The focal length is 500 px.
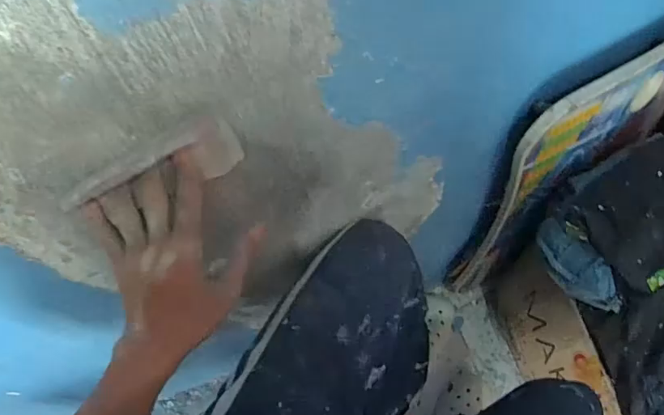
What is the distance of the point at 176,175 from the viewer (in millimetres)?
322

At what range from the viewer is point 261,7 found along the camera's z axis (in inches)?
10.13

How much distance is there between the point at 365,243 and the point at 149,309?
238 mm

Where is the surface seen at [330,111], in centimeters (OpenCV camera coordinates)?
(0.1, -6.9, 36.1)

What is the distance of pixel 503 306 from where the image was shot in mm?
916

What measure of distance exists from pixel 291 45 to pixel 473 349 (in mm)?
825

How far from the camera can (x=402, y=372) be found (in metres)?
0.848

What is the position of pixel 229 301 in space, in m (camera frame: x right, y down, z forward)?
(-0.079, 0.074, 0.380)

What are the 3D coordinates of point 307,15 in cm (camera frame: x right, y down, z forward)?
(-0.9, -11.1, 27.8)

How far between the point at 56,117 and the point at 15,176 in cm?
5.5

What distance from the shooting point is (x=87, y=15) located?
0.670ft

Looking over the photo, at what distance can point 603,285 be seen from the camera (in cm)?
53.7

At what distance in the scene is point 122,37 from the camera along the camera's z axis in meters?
0.227

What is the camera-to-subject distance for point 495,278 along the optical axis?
0.962 m

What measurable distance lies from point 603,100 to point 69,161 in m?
0.531

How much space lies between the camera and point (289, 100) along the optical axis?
332 mm
